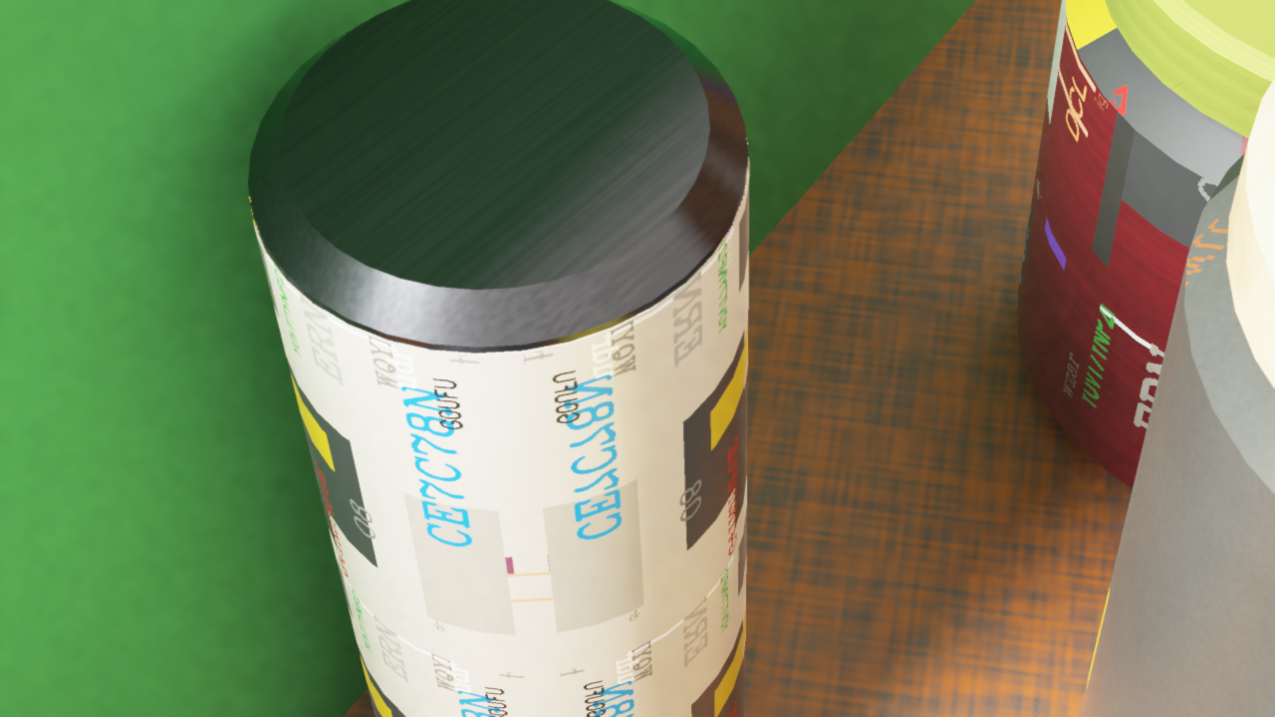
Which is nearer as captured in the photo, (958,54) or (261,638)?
(261,638)

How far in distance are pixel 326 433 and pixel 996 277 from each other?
17.9cm

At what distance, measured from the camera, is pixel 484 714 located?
0.277m

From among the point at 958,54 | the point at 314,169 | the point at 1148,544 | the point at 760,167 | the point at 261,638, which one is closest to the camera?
the point at 314,169

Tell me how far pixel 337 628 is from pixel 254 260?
0.262ft

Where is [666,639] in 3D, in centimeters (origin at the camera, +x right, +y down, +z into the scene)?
(0.4, 3.4, 27.2)

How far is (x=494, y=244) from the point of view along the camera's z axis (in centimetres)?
22.3

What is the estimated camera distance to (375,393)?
231 mm

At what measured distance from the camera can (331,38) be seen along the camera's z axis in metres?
0.261

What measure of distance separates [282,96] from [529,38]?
0.090 feet

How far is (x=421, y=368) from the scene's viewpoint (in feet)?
0.736

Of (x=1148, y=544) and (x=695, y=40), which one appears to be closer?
(x=1148, y=544)

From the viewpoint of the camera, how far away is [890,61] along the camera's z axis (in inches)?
16.39

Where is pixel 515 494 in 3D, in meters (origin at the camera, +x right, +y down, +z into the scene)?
(-0.013, 0.015, 0.239)

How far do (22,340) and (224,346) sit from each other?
0.120ft

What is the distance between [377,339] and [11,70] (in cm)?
4.4

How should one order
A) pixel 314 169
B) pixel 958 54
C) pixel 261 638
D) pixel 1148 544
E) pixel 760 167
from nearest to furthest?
pixel 314 169, pixel 1148 544, pixel 261 638, pixel 760 167, pixel 958 54

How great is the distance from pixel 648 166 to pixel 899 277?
173mm

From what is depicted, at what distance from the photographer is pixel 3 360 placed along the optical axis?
0.236 m

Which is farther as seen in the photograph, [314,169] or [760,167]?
[760,167]

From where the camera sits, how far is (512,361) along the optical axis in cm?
22.2

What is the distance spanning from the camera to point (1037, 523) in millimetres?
362

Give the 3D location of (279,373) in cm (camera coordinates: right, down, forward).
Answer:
(-4.5, 0.2, 28.4)
